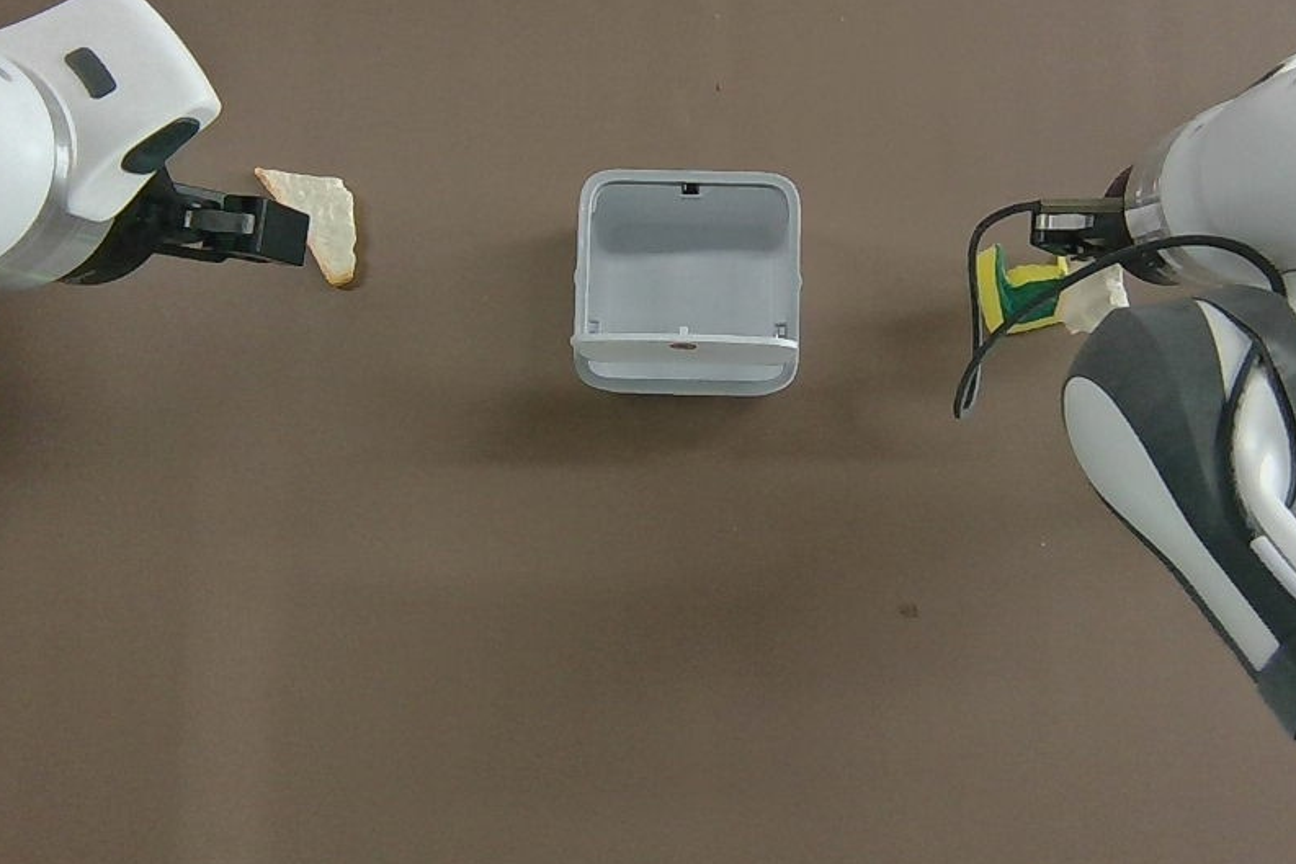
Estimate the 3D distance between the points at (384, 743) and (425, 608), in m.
0.100
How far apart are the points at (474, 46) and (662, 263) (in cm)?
23.4
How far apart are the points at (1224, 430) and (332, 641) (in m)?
0.664
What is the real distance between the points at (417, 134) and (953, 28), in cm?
44.3
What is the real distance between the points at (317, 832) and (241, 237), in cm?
50.7
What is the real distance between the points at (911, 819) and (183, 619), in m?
0.556
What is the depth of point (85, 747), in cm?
81.8
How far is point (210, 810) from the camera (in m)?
0.816
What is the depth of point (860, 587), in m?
0.852
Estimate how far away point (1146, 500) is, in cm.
45.9
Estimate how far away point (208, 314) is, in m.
0.863
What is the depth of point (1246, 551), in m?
0.419
